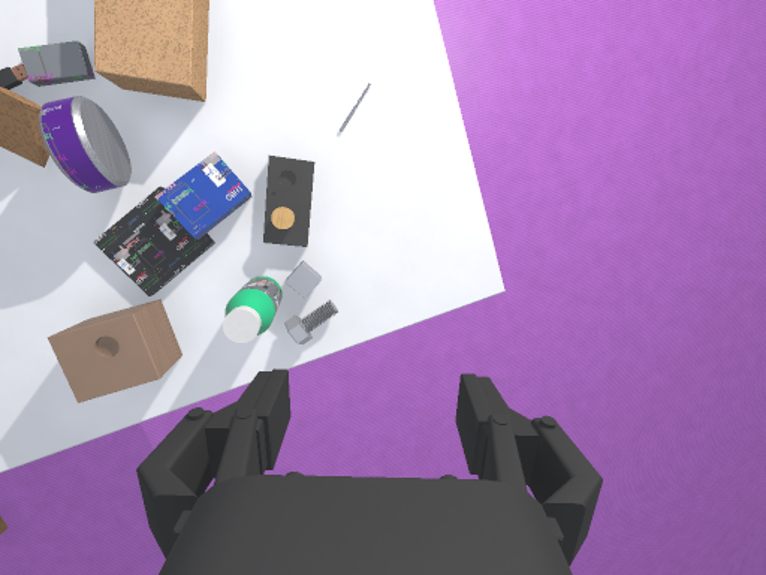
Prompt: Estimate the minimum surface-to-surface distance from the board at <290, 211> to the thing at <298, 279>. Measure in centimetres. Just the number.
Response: 1.7

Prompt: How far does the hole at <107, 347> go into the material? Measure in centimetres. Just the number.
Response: 0.7

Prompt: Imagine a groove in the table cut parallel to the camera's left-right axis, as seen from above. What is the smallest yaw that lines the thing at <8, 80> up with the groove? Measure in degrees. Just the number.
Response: 26

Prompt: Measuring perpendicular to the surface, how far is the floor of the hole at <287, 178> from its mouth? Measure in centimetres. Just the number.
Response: 0.5

